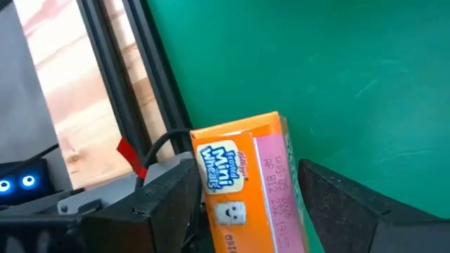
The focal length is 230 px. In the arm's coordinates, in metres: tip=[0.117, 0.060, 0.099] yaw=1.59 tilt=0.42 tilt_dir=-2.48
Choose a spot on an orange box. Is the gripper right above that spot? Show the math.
Orange box: at (242, 147)
Spot straight below the gripper: (248, 168)
Gap right in the picture ≈ 0.000 m
Gap up in the picture ≈ 0.011 m
Picture right, in the arm's axes = (cos(yaw), sin(yaw)) = (cos(1.59), sin(1.59)) = (-0.019, 1.000)
Picture up, in the arm's axes = (-sin(yaw), cos(yaw)) = (-1.000, -0.019)
Move = gap right * picture right + gap up * picture up = 0.000 * (-0.019, 1.000) + 0.011 * (-1.000, -0.019) = (-0.011, 0.000) m
Goal = tip + move = (0.117, 0.060) + (-0.011, 0.000) = (0.106, 0.060) m
Length of the move = sqrt((-0.011)^2 + 0.000^2) = 0.011 m
Lined up (within 0.02 m)? 0.011 < 0.02, so yes
